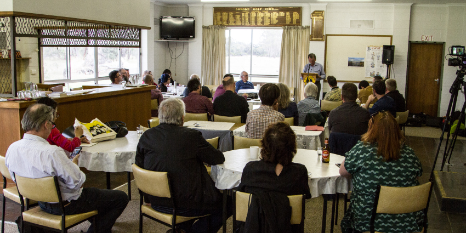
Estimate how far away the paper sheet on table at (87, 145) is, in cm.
368.6
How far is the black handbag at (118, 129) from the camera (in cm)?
410.2
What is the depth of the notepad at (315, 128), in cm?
460.9
